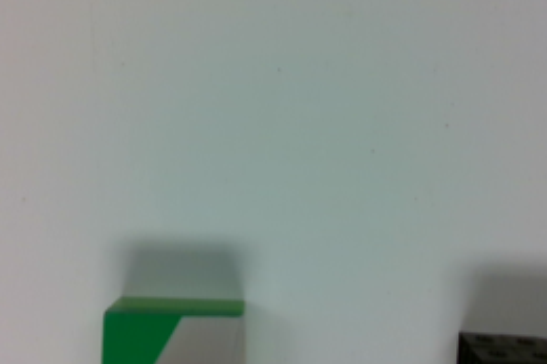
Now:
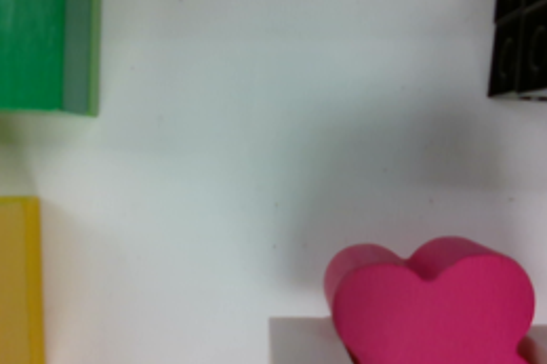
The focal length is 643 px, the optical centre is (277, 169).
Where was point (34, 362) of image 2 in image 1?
out of view
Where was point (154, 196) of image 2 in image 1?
out of view
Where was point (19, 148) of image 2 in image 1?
out of view
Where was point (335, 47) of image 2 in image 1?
out of view
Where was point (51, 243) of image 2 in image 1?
out of view
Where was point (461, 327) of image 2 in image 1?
out of view
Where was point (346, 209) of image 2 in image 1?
out of view
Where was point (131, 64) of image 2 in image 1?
out of view
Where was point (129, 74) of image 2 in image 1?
out of view
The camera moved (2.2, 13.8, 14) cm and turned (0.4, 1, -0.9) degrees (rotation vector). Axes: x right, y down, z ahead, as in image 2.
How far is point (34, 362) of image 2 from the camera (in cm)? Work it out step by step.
Match in image 1: out of view, so can't triangulate
Depth by eye ~ 16.5 cm
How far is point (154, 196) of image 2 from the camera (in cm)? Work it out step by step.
Match in image 1: out of view, so can't triangulate
Depth by eye ~ 17.1 cm
